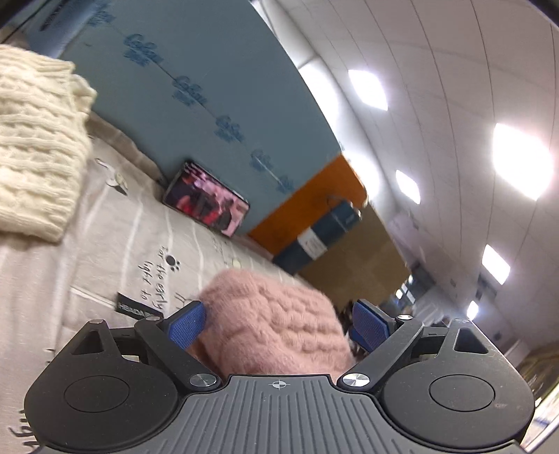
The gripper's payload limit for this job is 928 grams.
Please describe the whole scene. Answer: A black two-fingered gripper is in front of a crumpled pink cloth on a pale printed covering, with a woven cream cloth to the left. Behind them are a small dark box with a colourful design, a dark blue item with a white label and a large blue panel with a faint pattern. The view is tilted, and bright lights shine from a white ceiling on the right.
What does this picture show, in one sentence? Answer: A black gripper reaches toward a crumpled pink cloth on a printed pale surface, with a blue panel behind and a brightly lit ceiling above.
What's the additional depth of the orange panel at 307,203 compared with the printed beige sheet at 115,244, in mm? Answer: About 380 mm.
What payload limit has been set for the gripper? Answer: 928 grams
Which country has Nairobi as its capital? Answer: Kenya
